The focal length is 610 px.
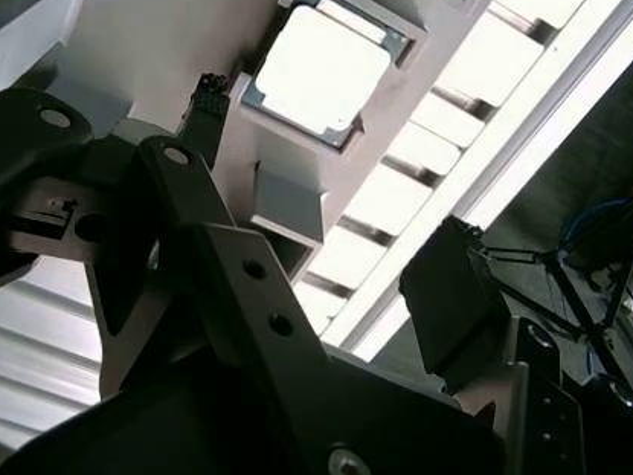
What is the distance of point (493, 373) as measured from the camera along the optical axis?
11.3cm

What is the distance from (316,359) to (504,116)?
0.224 metres

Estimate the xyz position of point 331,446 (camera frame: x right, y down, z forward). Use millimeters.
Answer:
(2, 23, 67)

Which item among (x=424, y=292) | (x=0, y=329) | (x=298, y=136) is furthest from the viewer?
(x=0, y=329)

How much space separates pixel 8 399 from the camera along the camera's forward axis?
37.1cm

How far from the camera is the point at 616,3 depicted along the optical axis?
0.246 meters

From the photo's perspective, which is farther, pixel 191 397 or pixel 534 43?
pixel 534 43

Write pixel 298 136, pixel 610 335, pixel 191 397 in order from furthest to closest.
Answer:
pixel 610 335 > pixel 298 136 > pixel 191 397

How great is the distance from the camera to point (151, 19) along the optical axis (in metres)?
0.235

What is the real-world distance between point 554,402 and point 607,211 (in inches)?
52.60

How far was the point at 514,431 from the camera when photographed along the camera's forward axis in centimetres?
8.6

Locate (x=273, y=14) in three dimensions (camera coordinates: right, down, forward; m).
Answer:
(-0.017, -0.088, 0.235)

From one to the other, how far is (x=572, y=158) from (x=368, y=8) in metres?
1.149

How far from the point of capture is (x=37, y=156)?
9.0cm

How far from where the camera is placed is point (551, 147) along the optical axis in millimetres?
283

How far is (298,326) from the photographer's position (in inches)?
3.19

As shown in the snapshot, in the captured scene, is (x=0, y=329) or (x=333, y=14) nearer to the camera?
(x=333, y=14)

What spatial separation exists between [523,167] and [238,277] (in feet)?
0.772

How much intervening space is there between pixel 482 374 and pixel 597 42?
19.5 centimetres

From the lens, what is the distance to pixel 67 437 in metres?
0.060

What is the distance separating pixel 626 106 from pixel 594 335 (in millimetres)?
464

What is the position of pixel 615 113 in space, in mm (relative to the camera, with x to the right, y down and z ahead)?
(584, -242, 1197)

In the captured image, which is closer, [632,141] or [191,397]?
[191,397]
